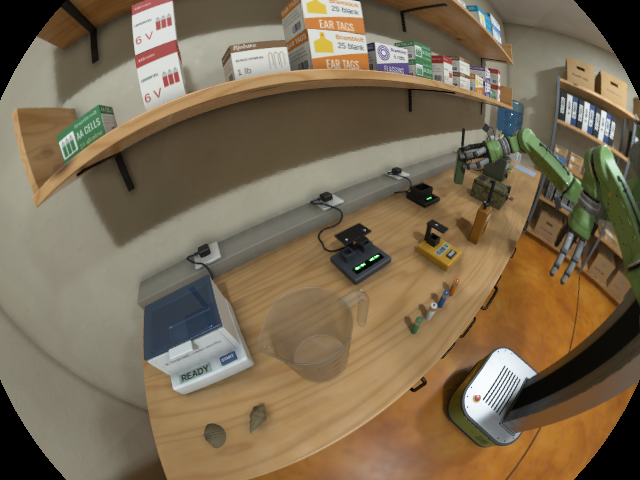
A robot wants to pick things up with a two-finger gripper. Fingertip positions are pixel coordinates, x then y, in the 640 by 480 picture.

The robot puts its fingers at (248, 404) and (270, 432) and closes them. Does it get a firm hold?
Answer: Yes

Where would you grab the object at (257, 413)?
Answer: [[250, 409], [267, 428]]

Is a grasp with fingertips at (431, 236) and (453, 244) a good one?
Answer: No

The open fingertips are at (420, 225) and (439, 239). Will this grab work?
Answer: No

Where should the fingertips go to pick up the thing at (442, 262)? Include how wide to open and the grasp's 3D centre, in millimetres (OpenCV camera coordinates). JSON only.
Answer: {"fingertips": [[418, 235], [449, 234]], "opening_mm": 89, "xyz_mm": [295, -12, 488]}

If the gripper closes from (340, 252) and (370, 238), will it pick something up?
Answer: Yes

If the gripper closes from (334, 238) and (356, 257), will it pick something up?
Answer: Yes

